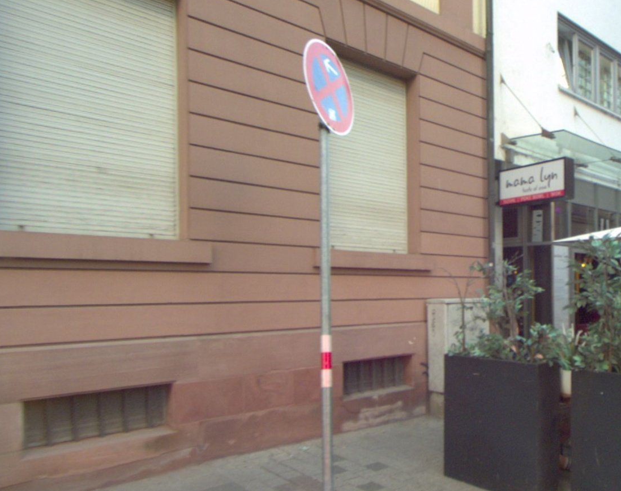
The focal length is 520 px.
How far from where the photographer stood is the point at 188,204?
470cm

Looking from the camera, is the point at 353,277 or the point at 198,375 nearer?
the point at 198,375

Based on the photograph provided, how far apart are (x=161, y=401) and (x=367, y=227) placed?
2.78 metres

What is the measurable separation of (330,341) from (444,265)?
6.07 feet

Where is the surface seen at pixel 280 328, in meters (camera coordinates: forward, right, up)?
(5.02, -0.23, -0.80)

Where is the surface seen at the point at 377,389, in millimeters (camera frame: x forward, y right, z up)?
(5797, 813, -1660)

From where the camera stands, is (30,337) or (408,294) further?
(408,294)

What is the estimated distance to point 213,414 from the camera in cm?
458

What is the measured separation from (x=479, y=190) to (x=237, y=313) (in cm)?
369

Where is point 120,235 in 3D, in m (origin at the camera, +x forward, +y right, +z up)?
(4.62, -1.44, 0.06)

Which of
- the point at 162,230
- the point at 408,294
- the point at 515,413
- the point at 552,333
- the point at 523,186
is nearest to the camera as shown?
the point at 515,413

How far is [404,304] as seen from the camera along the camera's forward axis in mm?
5839

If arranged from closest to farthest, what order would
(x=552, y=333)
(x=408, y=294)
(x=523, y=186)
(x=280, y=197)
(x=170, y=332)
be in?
(x=170, y=332), (x=280, y=197), (x=408, y=294), (x=523, y=186), (x=552, y=333)

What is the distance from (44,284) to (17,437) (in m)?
1.13

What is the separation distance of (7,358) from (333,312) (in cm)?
267

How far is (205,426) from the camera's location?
454 cm

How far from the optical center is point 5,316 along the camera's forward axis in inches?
157

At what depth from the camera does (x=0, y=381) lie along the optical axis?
390 cm

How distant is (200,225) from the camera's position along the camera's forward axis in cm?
472

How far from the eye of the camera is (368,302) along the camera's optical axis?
5.56 metres

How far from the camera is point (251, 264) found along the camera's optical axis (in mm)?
4905

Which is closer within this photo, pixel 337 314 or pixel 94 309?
pixel 94 309

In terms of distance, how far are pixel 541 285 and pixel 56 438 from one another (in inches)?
303
